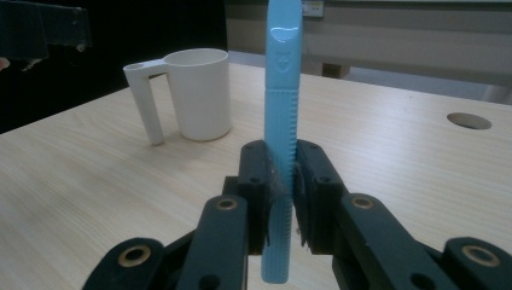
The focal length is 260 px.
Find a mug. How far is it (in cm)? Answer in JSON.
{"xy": [193, 97], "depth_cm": 29.6}
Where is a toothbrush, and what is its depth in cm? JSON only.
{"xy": [281, 91], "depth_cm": 7.8}
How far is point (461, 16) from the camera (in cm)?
123.5
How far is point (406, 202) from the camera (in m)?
0.233
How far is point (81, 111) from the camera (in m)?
0.426
